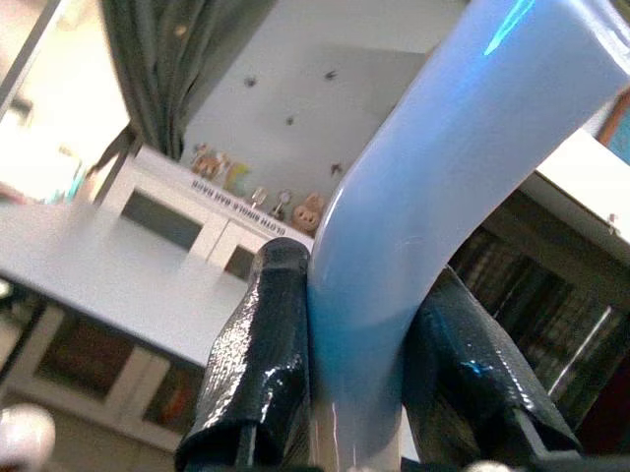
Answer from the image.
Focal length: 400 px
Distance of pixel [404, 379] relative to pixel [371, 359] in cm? Straight line: 0.8 centimeters.
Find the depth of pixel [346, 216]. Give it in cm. About 6.5 centimeters from the camera.
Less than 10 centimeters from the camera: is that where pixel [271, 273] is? yes
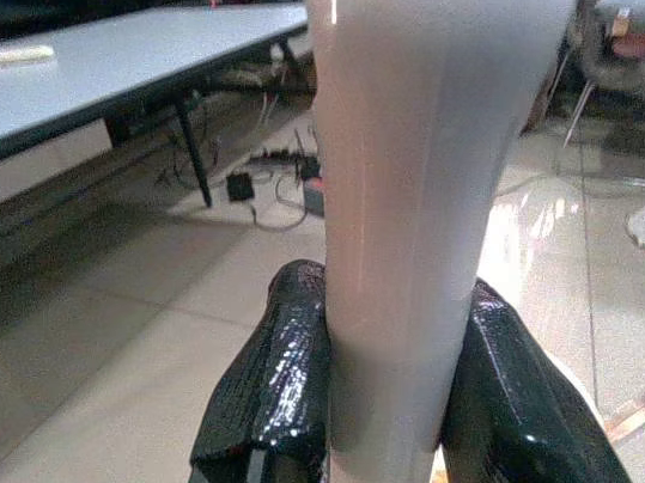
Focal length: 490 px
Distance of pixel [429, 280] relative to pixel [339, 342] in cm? Straight line: 1.7 centimeters.
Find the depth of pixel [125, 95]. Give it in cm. About 64.6 centimeters from the camera.
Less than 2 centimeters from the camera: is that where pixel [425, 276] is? no
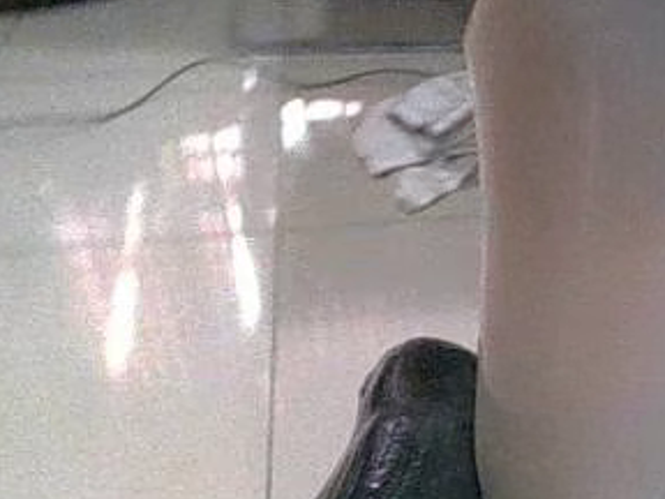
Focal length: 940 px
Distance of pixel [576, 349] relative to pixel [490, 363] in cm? Straight line: 0.9 centimeters.
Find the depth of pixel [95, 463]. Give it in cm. About 96.2 centimeters from the camera.
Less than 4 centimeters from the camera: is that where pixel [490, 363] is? no
